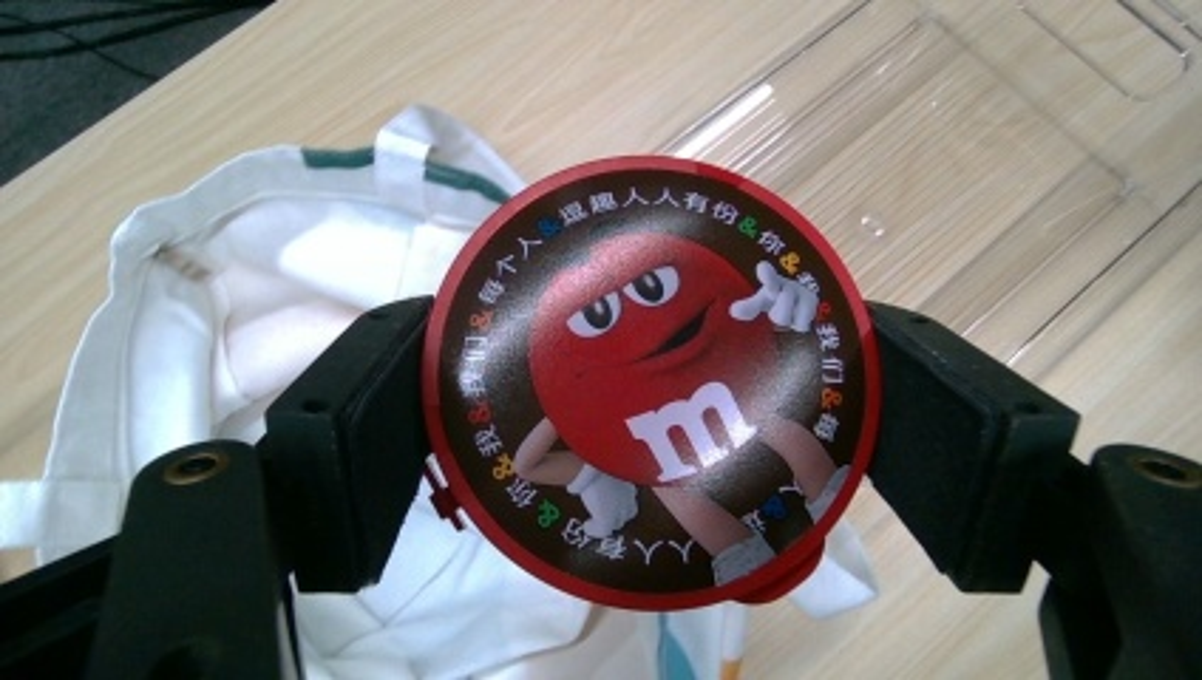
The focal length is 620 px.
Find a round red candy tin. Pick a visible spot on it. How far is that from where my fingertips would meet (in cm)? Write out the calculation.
Where the fingertips would meet: at (656, 351), depth: about 11.2 cm
Round red candy tin: at (653, 375), depth: about 8.6 cm
Ahead = object depth - fingertip depth = 8.6 - 11.2 = -2.6 cm
Right of the fingertips: about -0.3 cm
Down from the fingertips: about 0.3 cm
Total distance = sqrt(ahead^2 + right^2 + down^2) = sqrt((-2.6)^2 + (-0.3)^2 + 0.3^2) = 2.6 cm
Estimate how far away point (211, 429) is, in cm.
28.3
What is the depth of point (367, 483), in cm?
7.3
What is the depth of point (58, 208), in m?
0.36
